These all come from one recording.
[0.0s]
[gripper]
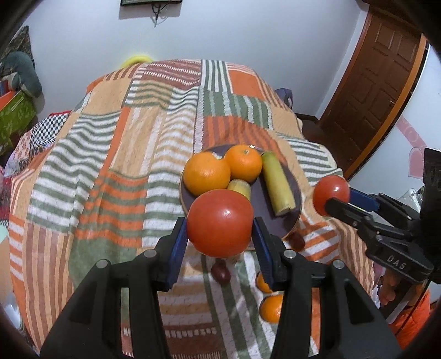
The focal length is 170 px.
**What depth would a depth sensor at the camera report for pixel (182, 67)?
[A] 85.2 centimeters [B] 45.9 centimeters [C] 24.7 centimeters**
B

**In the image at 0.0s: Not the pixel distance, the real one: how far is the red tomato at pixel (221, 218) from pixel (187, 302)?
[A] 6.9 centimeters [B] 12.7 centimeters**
B

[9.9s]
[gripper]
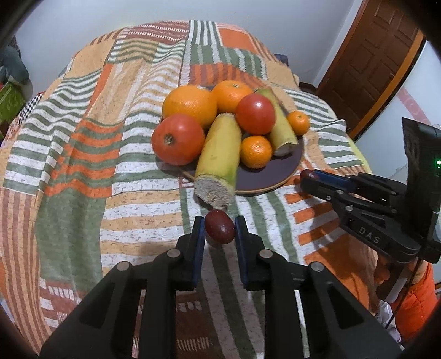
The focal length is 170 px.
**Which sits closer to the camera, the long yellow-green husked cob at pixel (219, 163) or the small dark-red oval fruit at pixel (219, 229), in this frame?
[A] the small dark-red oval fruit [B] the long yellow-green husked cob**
A

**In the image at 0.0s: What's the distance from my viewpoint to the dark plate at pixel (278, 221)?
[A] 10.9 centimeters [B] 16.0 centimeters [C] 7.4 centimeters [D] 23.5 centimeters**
D

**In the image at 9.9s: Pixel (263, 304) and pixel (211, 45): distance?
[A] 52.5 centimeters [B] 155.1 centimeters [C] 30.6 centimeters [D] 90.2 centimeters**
A

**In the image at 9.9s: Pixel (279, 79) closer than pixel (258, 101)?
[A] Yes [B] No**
B

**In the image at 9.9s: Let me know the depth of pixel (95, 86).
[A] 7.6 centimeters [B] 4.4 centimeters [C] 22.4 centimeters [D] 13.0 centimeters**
C

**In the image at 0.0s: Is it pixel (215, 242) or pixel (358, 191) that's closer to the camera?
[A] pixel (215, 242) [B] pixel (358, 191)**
A

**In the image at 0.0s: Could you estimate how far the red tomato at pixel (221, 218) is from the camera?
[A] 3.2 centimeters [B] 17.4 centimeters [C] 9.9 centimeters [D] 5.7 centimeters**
C

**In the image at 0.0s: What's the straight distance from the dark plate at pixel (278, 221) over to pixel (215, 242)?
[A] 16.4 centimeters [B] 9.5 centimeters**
A

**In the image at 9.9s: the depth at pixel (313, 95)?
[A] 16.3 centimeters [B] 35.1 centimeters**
B

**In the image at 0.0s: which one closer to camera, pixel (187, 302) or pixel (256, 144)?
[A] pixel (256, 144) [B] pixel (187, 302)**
B

